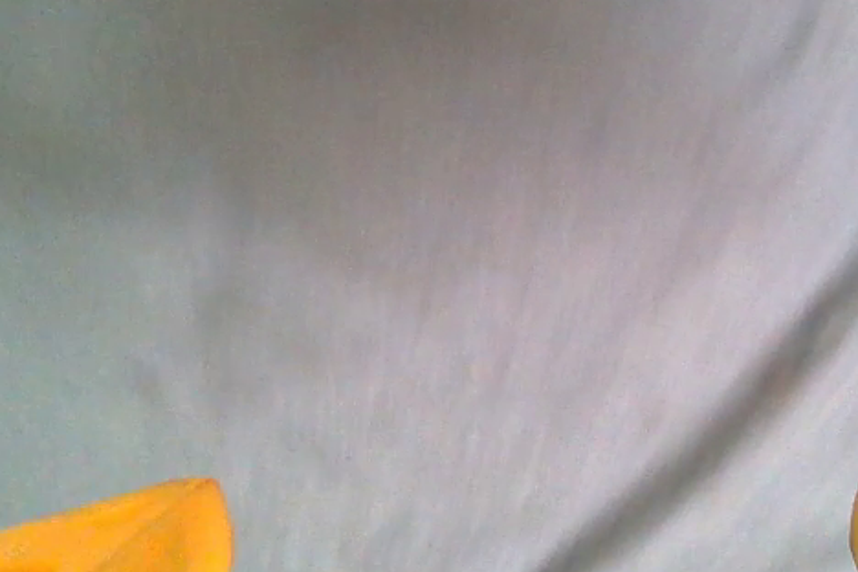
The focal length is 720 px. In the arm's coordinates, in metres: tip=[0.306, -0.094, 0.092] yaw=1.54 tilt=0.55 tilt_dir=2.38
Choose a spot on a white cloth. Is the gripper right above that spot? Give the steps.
White cloth: at (530, 193)
Spot straight below the gripper: (405, 371)
Gap right in the picture ≈ 0.033 m
Gap up in the picture ≈ 0.043 m
Picture right, in the arm's axes = (cos(yaw), sin(yaw)) = (cos(1.54), sin(1.54)) = (0.031, 1.000)
Picture up, in the arm's axes = (-sin(yaw), cos(yaw)) = (-1.000, 0.031)
Move = gap right · picture right + gap up · picture up = 0.033 · (0.031, 1.000) + 0.043 · (-1.000, 0.031) = (-0.042, 0.034) m
Target = tip + move = (0.306, -0.094) + (-0.042, 0.034) = (0.264, -0.060) m
Length of the move = √((-0.042)² + 0.034²) = 0.054 m
Lined up (within 0.02 m)? 0.054 ≥ 0.02, so no
